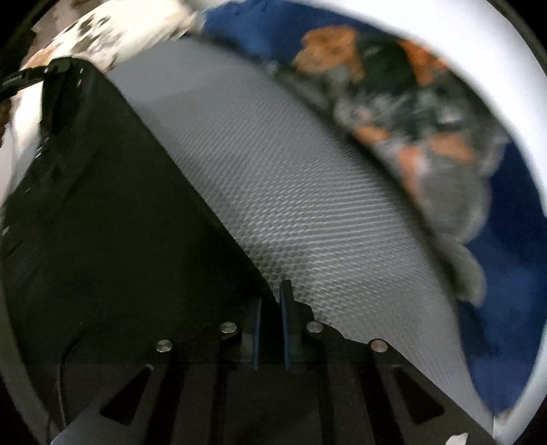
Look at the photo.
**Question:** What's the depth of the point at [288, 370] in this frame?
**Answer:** It's roughly 6.4 cm from the lens.

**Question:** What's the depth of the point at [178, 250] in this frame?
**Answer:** It's roughly 14.8 cm from the lens.

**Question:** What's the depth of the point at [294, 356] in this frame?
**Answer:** It's roughly 6.9 cm from the lens.

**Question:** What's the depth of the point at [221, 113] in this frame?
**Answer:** It's roughly 21.2 cm from the lens.

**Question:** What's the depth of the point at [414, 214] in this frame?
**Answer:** It's roughly 17.8 cm from the lens.

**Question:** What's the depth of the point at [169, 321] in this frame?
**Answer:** It's roughly 12.9 cm from the lens.

